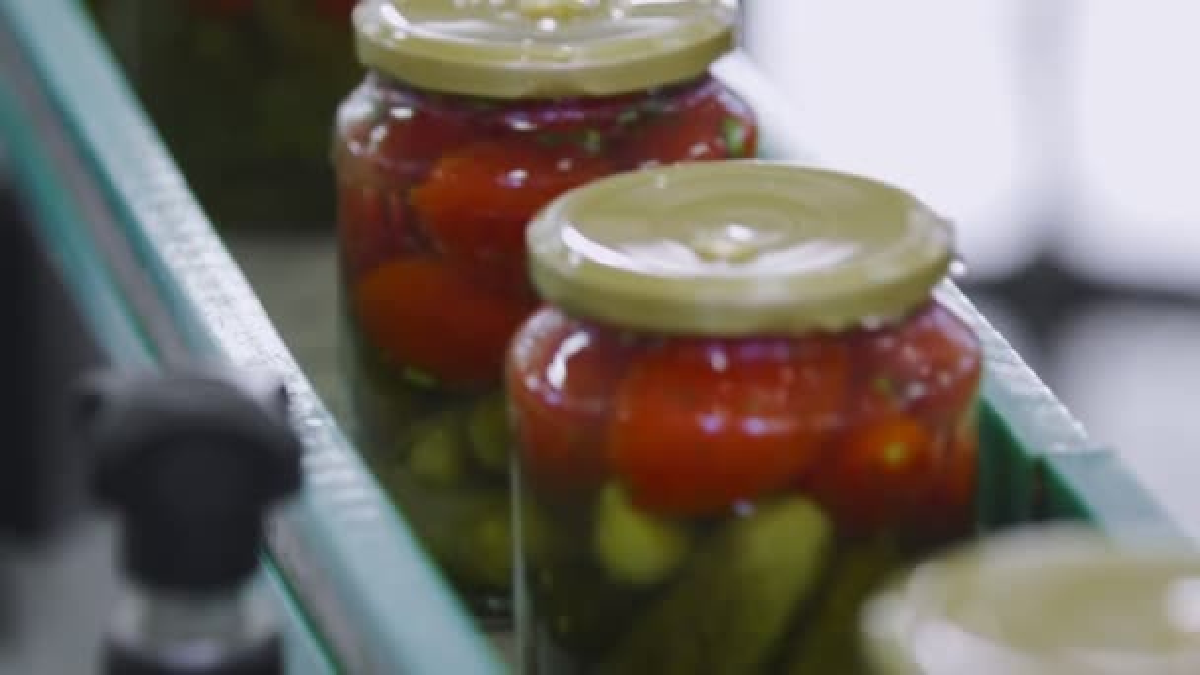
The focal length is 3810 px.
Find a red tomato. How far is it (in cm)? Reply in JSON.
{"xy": [723, 421], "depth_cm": 75.1}
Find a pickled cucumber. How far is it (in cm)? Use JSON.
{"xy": [636, 541], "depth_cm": 76.8}
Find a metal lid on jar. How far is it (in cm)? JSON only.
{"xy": [737, 251], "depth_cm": 77.1}
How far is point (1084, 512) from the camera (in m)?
0.792
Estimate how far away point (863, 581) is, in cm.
76.5
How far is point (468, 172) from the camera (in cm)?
86.1
